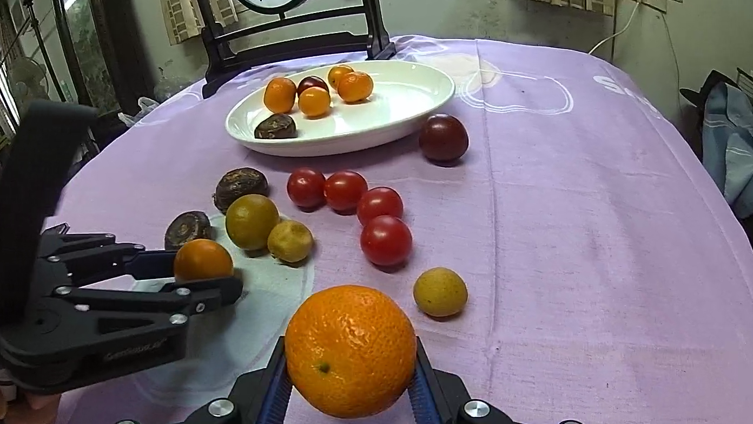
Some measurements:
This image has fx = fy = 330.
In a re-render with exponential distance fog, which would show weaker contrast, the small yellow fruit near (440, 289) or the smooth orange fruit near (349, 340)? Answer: the small yellow fruit
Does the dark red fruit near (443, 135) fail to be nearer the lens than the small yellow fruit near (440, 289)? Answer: yes
